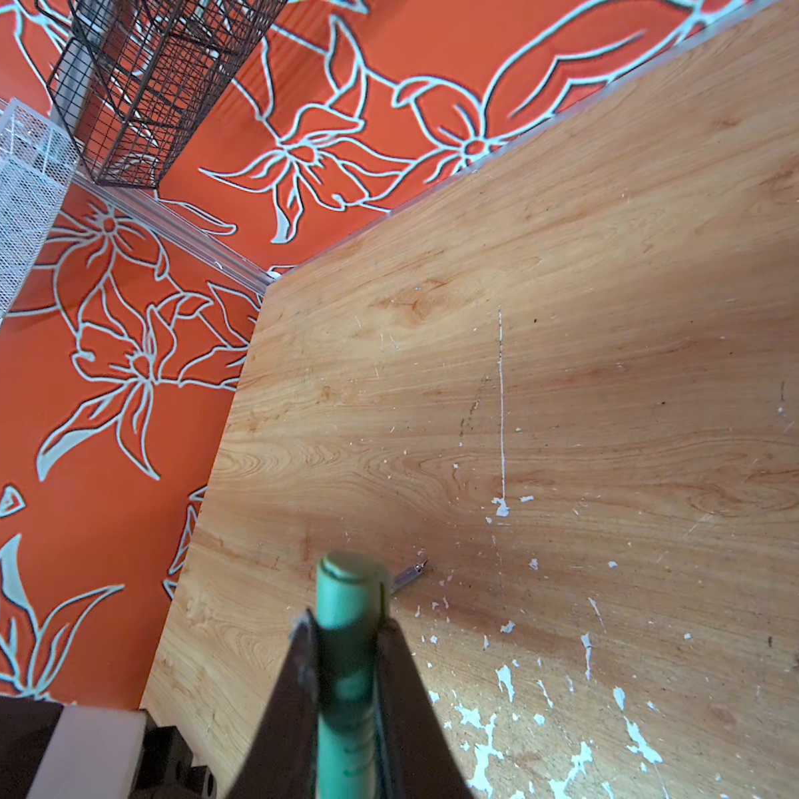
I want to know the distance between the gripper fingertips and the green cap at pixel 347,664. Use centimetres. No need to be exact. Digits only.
1
